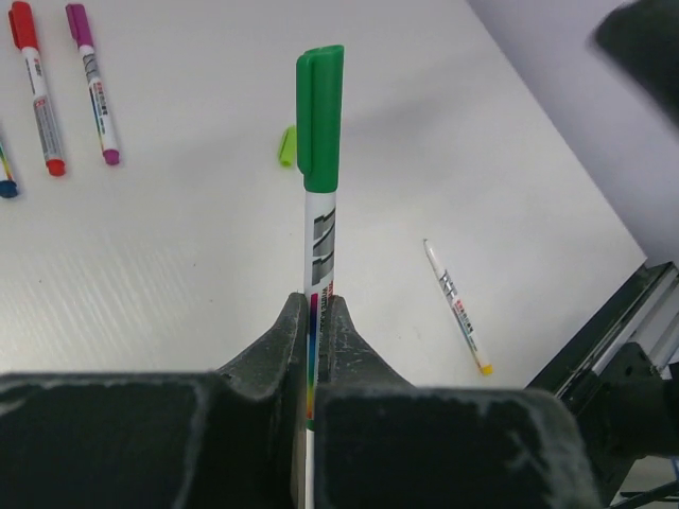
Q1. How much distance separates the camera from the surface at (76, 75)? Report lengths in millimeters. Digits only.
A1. 303

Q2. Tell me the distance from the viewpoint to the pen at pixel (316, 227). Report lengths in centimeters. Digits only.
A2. 13.3

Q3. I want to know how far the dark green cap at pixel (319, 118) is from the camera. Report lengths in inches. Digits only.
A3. 4.7

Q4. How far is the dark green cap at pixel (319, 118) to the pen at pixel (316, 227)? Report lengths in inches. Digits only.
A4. 1.3

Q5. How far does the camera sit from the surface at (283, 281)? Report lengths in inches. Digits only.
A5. 12.3

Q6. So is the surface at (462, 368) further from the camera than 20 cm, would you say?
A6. yes

